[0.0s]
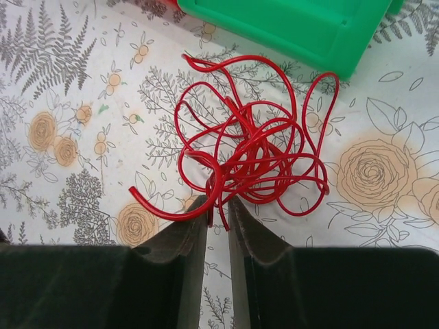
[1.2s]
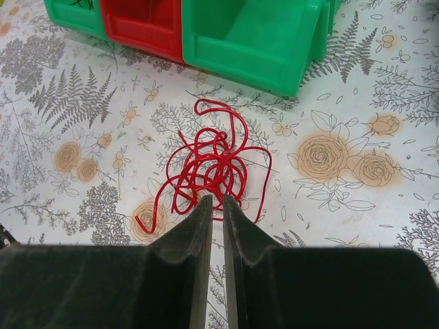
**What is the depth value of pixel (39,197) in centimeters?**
The camera is 32.2 centimetres from pixel (39,197).

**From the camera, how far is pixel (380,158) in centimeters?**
21.2 centimetres from the camera.

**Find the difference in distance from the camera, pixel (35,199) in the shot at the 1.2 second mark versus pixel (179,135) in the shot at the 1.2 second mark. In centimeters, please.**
The gap is 4.4 centimetres.

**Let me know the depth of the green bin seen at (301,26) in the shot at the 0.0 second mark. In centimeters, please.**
I'd say 13.7 centimetres.

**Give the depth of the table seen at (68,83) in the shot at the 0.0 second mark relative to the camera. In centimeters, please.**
Somewhere near 25.5 centimetres.

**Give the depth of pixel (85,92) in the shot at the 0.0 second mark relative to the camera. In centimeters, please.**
Around 24.6 centimetres.

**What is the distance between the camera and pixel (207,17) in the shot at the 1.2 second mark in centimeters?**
The depth is 25.6 centimetres.

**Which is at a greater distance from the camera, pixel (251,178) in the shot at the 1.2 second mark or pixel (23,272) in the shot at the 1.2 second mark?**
Pixel (251,178) in the shot at the 1.2 second mark is the more distant one.

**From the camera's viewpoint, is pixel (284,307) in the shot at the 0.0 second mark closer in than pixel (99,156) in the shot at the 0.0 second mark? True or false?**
True

